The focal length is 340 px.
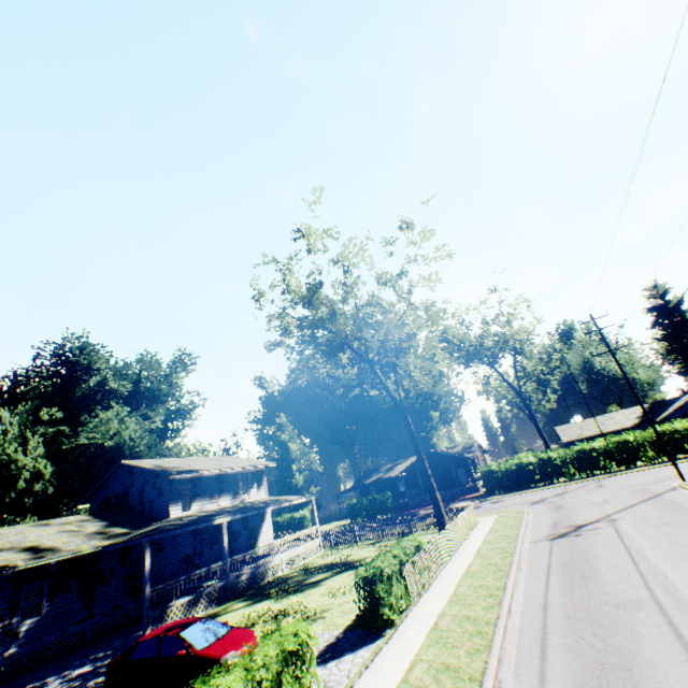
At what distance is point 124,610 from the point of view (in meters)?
19.7

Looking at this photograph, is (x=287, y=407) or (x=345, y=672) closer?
(x=345, y=672)

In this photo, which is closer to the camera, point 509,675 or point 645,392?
point 509,675

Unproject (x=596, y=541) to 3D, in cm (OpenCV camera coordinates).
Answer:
(1076, 842, 1469)

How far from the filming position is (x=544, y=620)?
931 centimetres

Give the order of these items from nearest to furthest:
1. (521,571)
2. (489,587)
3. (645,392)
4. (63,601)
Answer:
(489,587) → (521,571) → (63,601) → (645,392)

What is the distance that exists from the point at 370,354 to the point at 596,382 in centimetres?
6302

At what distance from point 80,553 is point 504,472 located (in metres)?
38.2

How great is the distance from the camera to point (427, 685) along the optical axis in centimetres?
759

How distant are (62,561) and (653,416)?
61445 millimetres

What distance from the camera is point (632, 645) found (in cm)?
741

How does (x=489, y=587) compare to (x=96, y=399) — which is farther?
(x=96, y=399)

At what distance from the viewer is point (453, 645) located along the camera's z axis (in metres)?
8.96

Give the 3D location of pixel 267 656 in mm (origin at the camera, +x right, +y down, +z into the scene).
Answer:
(-1526, 6199, 6828)

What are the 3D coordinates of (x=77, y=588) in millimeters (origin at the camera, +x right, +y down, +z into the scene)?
(-14164, 13019, 18312)

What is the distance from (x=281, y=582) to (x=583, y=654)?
18493 mm

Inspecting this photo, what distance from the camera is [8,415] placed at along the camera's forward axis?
32.5m

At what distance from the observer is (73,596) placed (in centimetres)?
1805

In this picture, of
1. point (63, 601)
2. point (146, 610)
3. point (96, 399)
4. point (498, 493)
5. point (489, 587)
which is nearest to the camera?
point (489, 587)

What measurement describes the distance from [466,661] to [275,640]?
4.50m

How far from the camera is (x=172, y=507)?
24266 mm

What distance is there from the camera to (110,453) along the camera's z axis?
1459 inches

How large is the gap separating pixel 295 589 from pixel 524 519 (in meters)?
14.6
